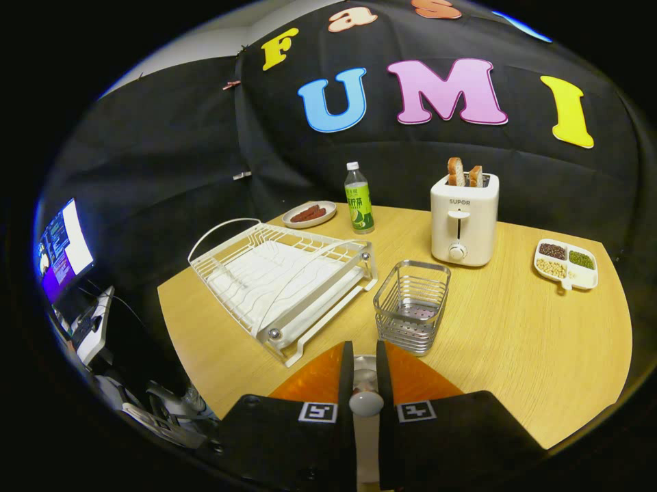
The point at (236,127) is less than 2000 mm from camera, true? Yes
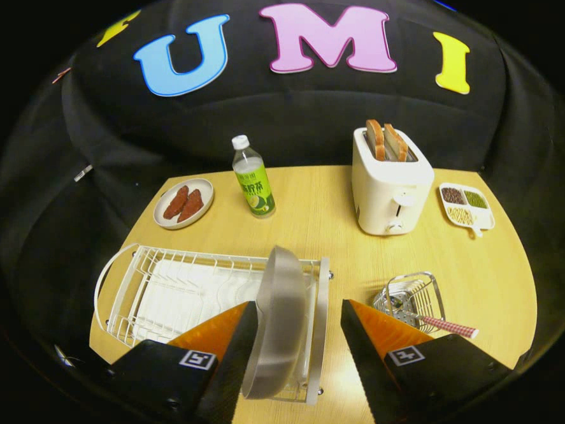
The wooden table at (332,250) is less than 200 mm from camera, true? No
